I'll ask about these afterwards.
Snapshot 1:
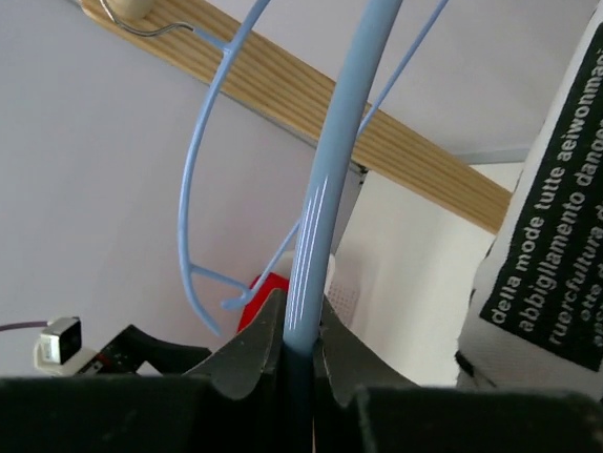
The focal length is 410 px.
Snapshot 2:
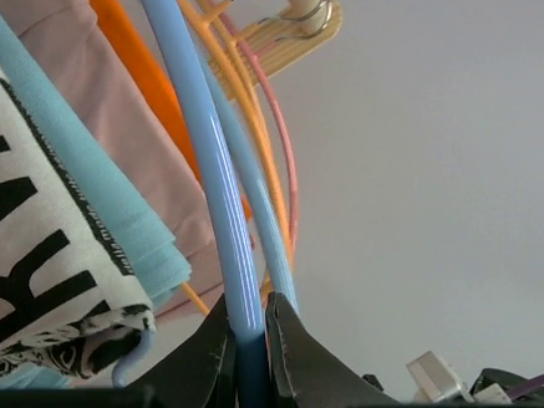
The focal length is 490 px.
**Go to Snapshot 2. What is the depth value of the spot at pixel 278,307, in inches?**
4.9 inches.

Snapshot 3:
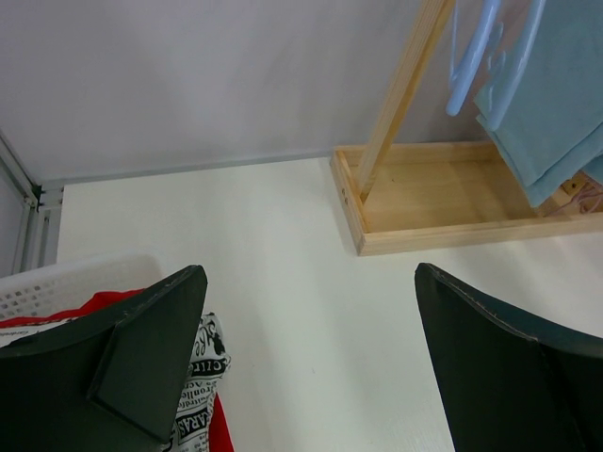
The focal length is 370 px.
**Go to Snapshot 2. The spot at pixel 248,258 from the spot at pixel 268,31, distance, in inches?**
16.2 inches.

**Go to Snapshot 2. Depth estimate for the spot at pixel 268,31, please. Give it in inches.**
19.0 inches.

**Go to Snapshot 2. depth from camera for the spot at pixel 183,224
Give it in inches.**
14.6 inches.

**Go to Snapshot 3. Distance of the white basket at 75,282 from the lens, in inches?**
18.1 inches.

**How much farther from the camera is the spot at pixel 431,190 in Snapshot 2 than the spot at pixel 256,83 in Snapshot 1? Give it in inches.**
13.0 inches.

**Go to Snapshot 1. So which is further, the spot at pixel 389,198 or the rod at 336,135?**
The spot at pixel 389,198.

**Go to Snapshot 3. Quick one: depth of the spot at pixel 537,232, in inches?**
28.5 inches.

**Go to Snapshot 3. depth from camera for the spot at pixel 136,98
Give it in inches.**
23.8 inches.

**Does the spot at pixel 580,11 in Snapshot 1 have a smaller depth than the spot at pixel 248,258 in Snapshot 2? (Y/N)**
N.

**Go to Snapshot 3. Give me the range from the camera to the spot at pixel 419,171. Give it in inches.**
31.7 inches.

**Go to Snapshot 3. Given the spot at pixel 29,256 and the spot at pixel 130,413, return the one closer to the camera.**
The spot at pixel 130,413.

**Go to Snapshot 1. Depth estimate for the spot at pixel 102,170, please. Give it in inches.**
31.6 inches.

